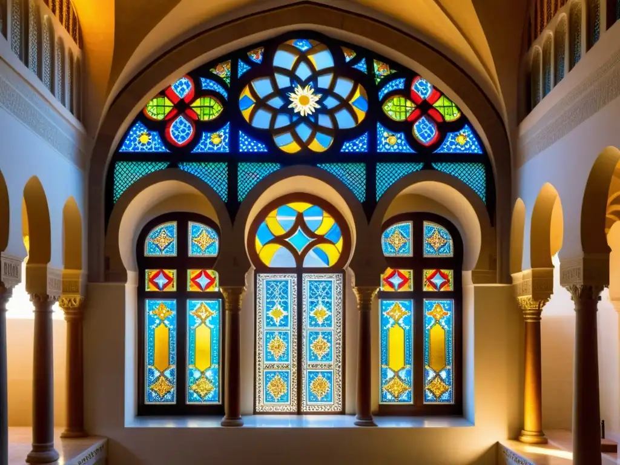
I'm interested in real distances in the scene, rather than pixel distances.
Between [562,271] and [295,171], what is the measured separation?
156 inches

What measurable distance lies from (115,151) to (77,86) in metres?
1.11

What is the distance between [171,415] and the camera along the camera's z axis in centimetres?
1102

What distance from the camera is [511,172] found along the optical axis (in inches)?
408

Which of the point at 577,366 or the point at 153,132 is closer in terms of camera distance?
the point at 577,366

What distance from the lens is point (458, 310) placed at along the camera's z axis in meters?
11.3

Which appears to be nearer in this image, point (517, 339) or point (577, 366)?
point (577, 366)

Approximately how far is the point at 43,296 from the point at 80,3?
11.7ft

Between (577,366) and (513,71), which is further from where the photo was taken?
(513,71)

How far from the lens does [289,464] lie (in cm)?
1013

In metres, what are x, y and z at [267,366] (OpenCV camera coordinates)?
(-0.62, 1.94, 11.23)

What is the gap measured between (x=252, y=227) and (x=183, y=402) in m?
2.70

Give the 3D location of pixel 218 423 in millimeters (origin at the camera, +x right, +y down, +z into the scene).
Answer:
(-1236, 2574, 10391)

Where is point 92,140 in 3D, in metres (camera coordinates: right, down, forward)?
(-2.86, -1.22, 10.16)

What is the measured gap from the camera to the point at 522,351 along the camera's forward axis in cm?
1030

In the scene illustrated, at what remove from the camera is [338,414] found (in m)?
11.2

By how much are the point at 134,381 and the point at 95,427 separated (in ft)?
3.00

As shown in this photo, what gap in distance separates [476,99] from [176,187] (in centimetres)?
431

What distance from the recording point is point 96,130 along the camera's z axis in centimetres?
1014

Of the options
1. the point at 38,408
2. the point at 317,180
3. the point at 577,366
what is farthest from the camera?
the point at 317,180

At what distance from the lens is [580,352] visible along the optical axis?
24.8 feet

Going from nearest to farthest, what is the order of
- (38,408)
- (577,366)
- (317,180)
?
(577,366), (38,408), (317,180)

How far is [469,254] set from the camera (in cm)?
1096
